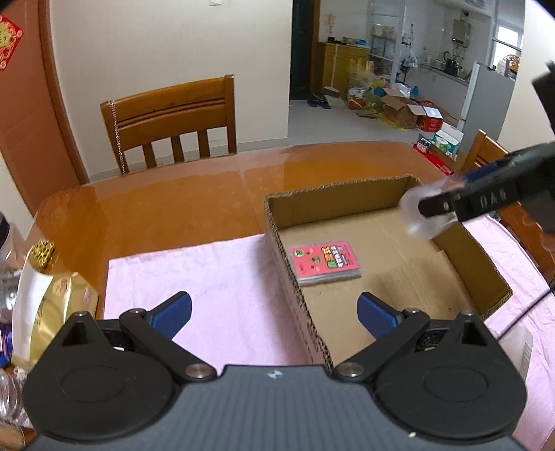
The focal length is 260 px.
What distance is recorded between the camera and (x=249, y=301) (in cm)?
29.3

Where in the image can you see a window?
(508,36)

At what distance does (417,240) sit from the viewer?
349mm

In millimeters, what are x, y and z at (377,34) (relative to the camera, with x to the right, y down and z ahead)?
(1597, -3078, 2873)

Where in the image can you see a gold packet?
(52,298)

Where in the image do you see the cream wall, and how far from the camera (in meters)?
(156, 44), 1.277 meters

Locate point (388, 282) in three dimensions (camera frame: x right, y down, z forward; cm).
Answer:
(14.3, 6.2, 29.7)

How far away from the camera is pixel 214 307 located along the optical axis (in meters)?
0.28

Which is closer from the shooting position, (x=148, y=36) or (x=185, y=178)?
(x=185, y=178)

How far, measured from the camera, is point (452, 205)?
162 millimetres

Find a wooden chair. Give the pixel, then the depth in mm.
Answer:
[173,121], 636 mm

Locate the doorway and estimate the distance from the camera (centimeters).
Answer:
(303, 52), 307.8 centimeters

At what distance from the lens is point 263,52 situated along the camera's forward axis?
1561mm

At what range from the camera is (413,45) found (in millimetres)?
3066

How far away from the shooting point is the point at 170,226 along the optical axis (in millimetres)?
377

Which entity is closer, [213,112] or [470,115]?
[213,112]

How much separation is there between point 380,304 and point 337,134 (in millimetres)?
2570

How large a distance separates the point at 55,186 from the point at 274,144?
178.6 centimetres

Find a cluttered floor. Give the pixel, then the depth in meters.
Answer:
(330, 121), 2.665 meters

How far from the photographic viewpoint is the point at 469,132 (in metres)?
1.59

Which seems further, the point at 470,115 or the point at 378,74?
the point at 378,74

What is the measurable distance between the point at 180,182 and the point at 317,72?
3647 mm

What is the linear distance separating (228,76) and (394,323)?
73.9 centimetres
